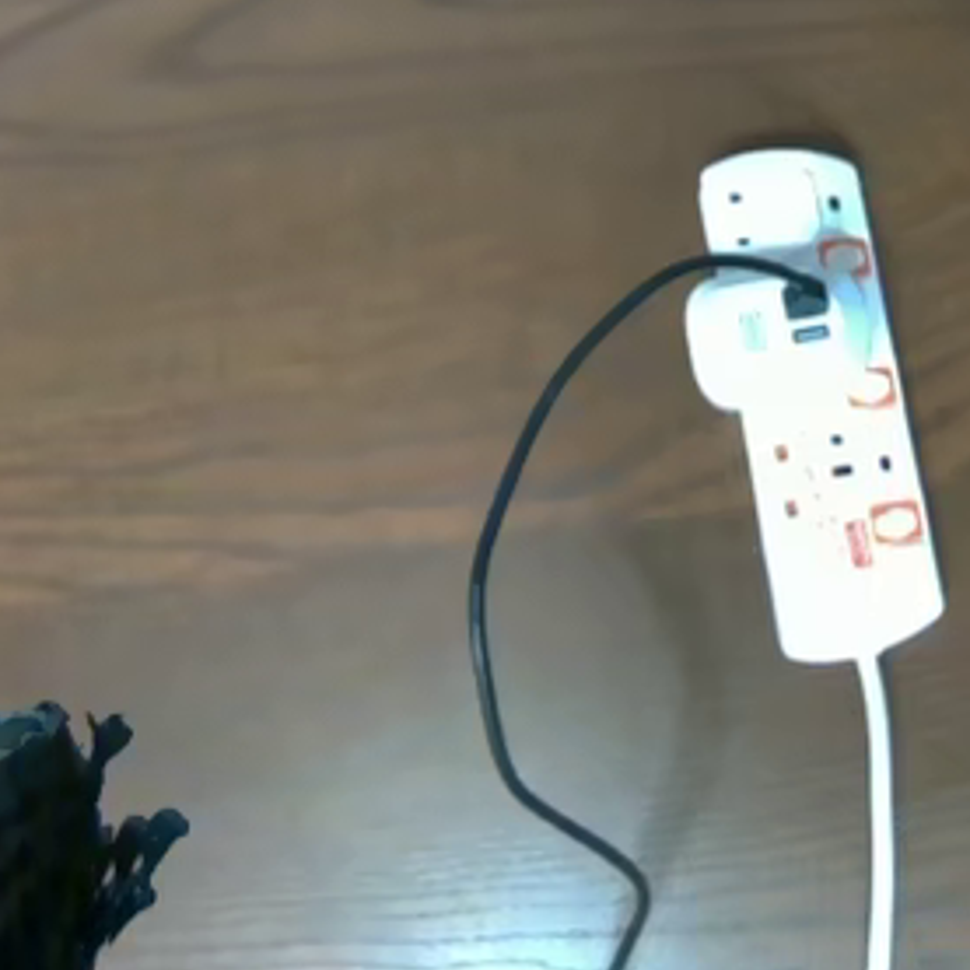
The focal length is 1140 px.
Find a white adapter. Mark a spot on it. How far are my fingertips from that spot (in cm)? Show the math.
Where the fingertips would meet: pixel (627, 779), depth ~ 9.5 cm
White adapter: pixel (793, 351), depth ~ 42.8 cm
Forward = object depth - fingertip depth = 42.8 - 9.5 = 33.3 cm
Right of the fingertips ~ 6.1 cm
Down from the fingertips ~ -3.9 cm
Total distance = sqrt(forward**2 + right**2 + down**2) = sqrt(33.3**2 + 6.1**2 + (-3.9)**2) = 34.1 cm
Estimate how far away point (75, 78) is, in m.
0.547
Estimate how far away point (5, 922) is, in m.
0.085
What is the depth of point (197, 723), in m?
0.486
